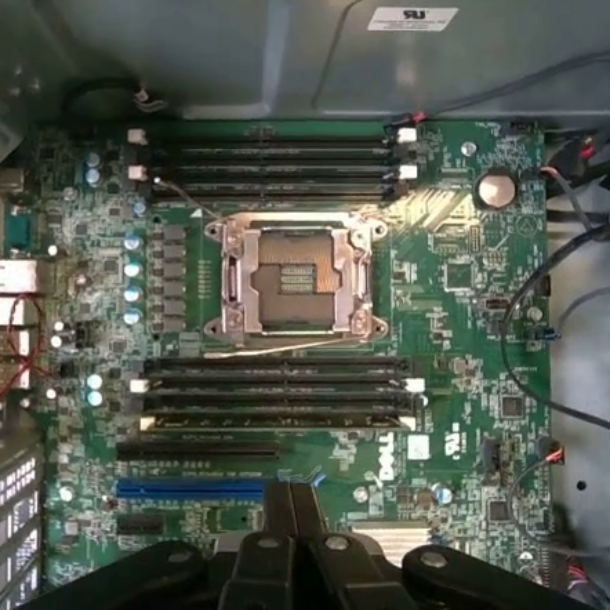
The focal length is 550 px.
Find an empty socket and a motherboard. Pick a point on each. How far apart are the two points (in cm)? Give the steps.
Empty socket: pixel (297, 279), depth ≈ 30.5 cm
Motherboard: pixel (463, 293), depth ≈ 30.4 cm
Gap across the image ≈ 9.4 cm
Depth gap = 30.5 - 30.4 = 0.1 cm
Total distance = sqrt(gap across the image^2 + depth gap^2) = sqrt(9.4^2 + 0.1^2) = 9.4 cm
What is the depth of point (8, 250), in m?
0.30
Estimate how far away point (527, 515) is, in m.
0.30
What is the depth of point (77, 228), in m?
0.31
